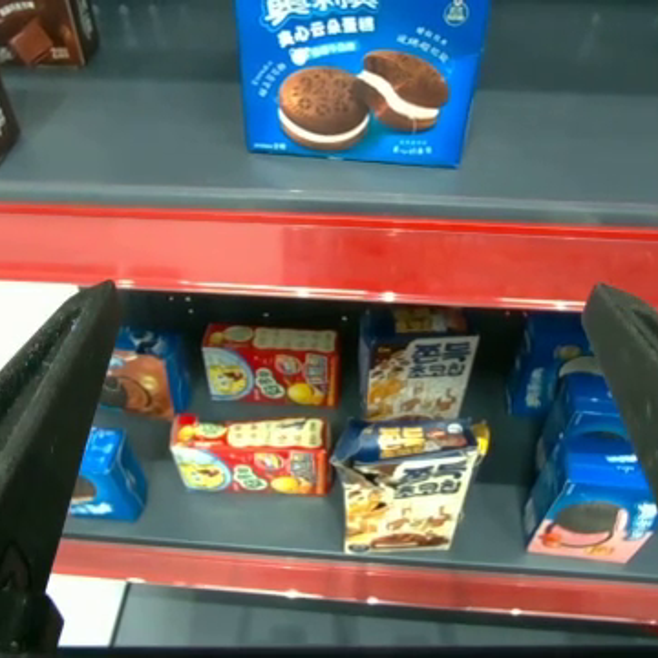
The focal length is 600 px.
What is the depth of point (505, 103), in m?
0.343
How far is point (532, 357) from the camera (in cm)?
62.3
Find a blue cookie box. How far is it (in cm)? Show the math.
Pixel: (298, 33)
Edges: (242, 83), (474, 83)
Apparent size = 474 - 242 = 232 px
True size ≈ 10.7 cm
Distance = focal length * true size / apparent size = 600 * 10.7 / 232 = 27.7 cm
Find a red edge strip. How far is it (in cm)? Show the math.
Pixel: (238, 253)
Edges: (303, 296), (307, 214)
Apparent size = sqrt((307 - 303)^2 + (296 - 214)^2) = 82 px
True size ≈ 4.0 cm
Distance = focal length * true size / apparent size = 600 * 4.0 / 82 = 29.3 cm
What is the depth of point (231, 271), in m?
0.291
